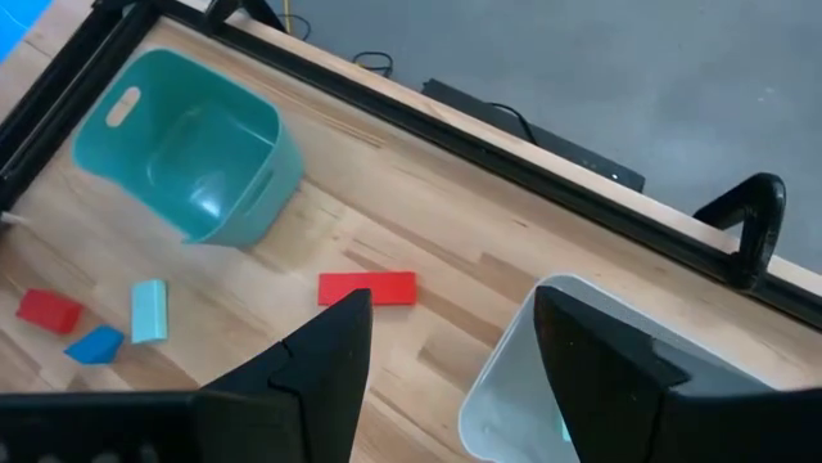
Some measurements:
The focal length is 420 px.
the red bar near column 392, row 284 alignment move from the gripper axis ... Left by 0.04 m; down by 0.12 m
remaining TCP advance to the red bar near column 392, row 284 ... 0.24 m
